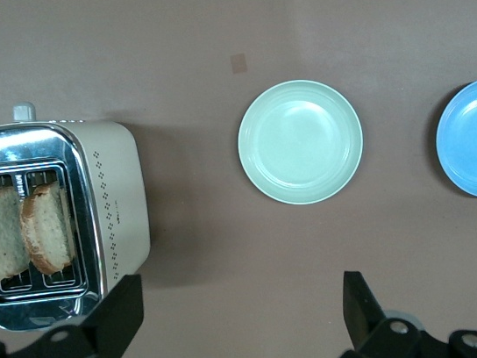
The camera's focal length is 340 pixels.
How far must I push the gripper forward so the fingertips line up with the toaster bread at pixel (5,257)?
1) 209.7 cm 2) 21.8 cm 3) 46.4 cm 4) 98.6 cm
2

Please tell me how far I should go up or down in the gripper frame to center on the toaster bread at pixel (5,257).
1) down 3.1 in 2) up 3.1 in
1

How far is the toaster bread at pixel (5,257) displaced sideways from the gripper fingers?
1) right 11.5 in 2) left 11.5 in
2

